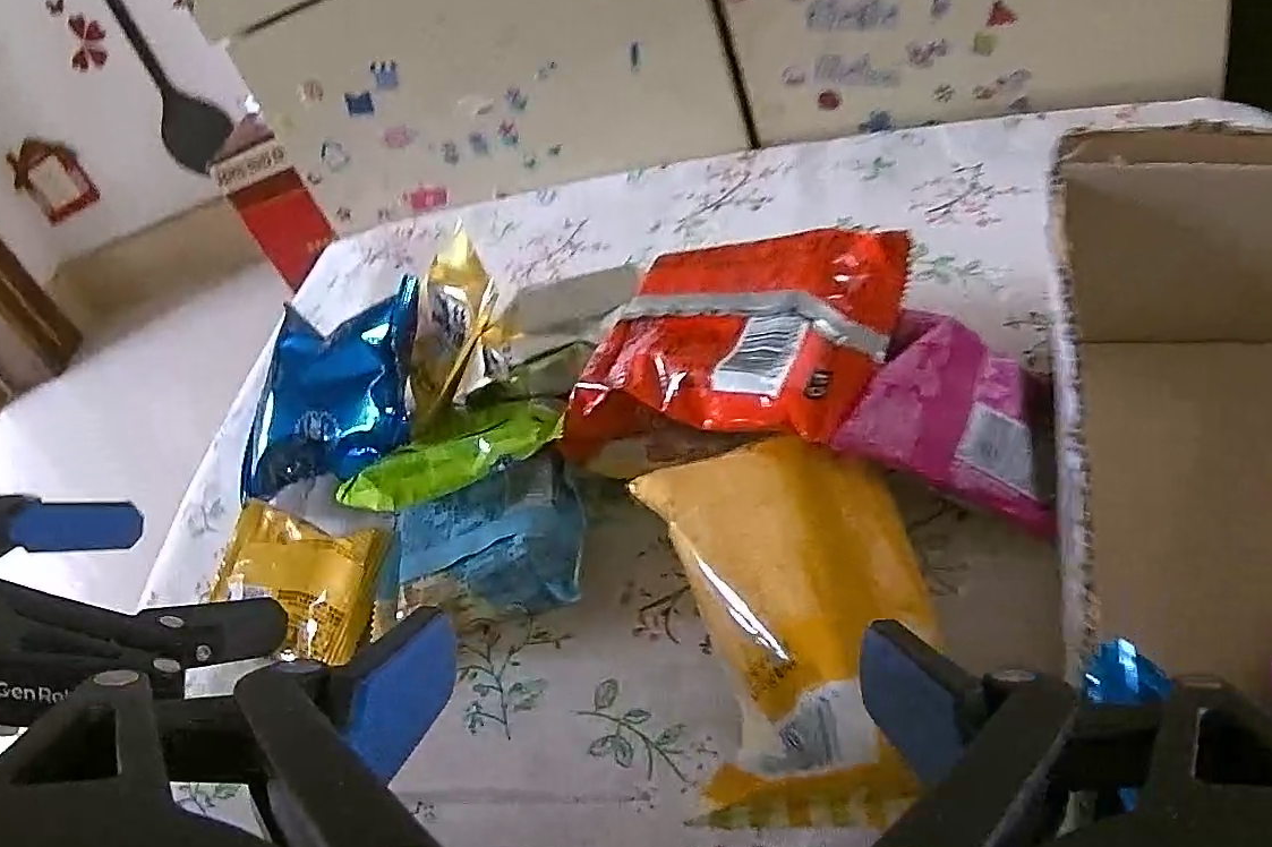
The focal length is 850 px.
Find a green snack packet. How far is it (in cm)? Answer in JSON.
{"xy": [469, 442], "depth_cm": 26.4}
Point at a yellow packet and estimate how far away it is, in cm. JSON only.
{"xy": [791, 539], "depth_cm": 20.2}
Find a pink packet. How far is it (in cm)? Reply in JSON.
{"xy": [954, 411], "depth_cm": 22.0}
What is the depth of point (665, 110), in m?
0.41
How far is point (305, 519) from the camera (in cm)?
30.1
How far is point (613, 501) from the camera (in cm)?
28.8
